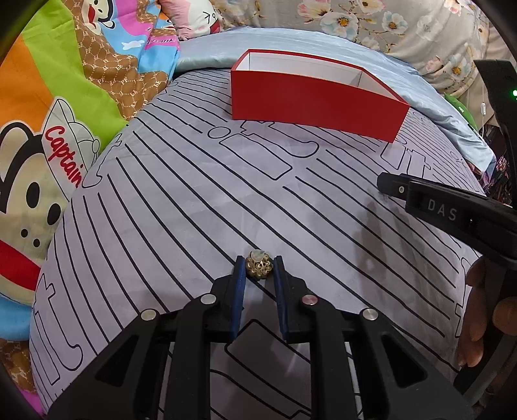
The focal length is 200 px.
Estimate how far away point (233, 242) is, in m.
0.136
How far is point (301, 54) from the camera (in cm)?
27.6
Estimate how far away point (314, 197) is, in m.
0.161
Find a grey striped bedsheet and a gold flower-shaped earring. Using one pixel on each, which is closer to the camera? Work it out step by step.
Grey striped bedsheet: pixel (200, 207), depth ≈ 15.1 cm
Gold flower-shaped earring: pixel (258, 269), depth ≈ 12.0 cm
Depths: 12.0 < 15.1
Closer: gold flower-shaped earring
